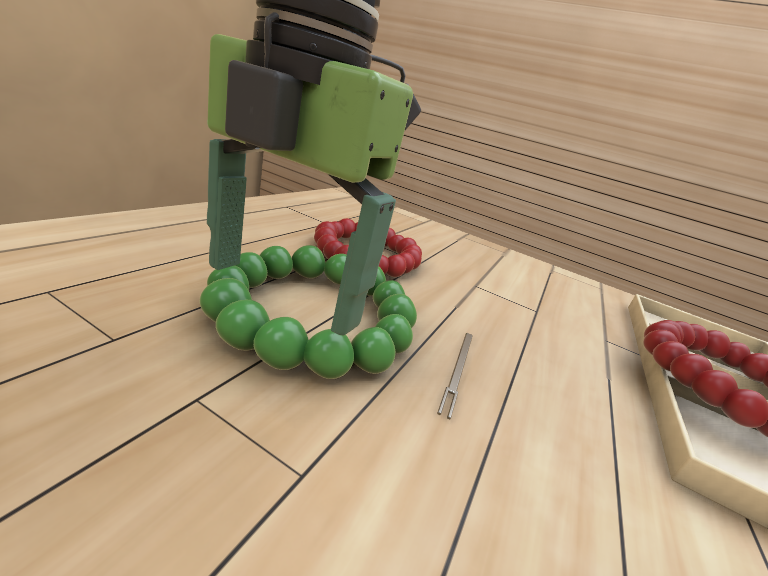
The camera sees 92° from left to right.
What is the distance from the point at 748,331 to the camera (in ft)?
3.91

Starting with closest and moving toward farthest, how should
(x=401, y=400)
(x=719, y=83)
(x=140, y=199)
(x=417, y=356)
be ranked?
1. (x=401, y=400)
2. (x=417, y=356)
3. (x=719, y=83)
4. (x=140, y=199)

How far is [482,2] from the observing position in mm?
1270

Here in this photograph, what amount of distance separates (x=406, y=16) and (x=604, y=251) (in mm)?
1127

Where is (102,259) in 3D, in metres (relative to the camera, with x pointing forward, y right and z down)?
(0.373, -0.281, -0.028)

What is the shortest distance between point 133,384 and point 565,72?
1.45m

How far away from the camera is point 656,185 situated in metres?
1.19

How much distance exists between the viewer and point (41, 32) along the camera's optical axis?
1050mm

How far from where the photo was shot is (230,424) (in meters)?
0.24

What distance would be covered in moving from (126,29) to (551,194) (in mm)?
1533

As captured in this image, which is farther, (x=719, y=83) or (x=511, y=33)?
(x=511, y=33)

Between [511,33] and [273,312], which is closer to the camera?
[273,312]

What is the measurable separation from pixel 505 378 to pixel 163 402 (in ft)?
0.93

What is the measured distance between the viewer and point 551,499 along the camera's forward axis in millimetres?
245

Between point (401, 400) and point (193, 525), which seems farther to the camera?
point (401, 400)

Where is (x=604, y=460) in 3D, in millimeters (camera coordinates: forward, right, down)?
(289, 170, 133)

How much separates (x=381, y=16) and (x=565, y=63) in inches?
28.06

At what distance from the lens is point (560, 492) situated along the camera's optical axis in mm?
252

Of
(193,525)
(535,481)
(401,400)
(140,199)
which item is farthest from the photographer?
(140,199)

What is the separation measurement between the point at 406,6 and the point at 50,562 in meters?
1.70

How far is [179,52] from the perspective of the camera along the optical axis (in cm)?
138.5

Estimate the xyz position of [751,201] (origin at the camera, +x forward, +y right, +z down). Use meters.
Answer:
(1.101, 1.084, -0.255)

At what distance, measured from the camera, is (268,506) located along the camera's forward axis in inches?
7.80
